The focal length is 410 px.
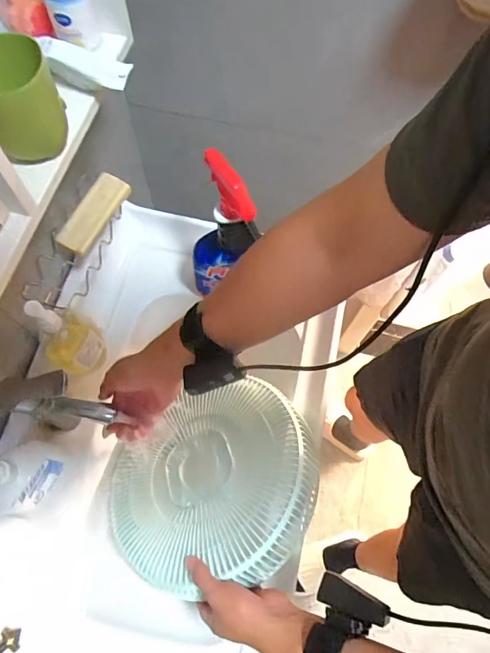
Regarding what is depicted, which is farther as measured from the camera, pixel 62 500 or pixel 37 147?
pixel 62 500

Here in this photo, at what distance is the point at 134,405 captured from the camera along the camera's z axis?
1.997ft

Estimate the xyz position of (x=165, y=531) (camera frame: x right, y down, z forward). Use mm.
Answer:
(-118, 302, 586)

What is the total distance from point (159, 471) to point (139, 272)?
0.40m

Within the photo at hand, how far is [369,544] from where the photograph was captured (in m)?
1.06

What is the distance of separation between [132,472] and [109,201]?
435 millimetres

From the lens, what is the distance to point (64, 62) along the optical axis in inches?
17.29

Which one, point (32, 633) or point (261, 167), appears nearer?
point (32, 633)

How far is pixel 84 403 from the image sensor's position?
1.855 ft

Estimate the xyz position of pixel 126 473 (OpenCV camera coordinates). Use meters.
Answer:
(-0.194, 0.240, 0.653)

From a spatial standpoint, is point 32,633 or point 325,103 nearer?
point 32,633

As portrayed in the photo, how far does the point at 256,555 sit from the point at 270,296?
33.1cm

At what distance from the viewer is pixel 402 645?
3.980 feet

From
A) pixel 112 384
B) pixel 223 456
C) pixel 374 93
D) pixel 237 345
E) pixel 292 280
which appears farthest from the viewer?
pixel 374 93

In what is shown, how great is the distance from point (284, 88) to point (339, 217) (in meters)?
0.48

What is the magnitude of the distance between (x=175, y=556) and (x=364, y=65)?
2.608 feet

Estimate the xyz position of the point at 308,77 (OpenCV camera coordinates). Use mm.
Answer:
(101, -398, 697)

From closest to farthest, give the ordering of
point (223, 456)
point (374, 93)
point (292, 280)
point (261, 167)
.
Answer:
point (292, 280)
point (223, 456)
point (374, 93)
point (261, 167)

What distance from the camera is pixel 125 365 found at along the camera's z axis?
56.1 cm

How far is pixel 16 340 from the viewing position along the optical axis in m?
0.60

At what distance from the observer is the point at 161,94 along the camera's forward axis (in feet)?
2.74

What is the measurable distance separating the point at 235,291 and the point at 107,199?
356mm

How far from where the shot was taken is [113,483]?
655mm
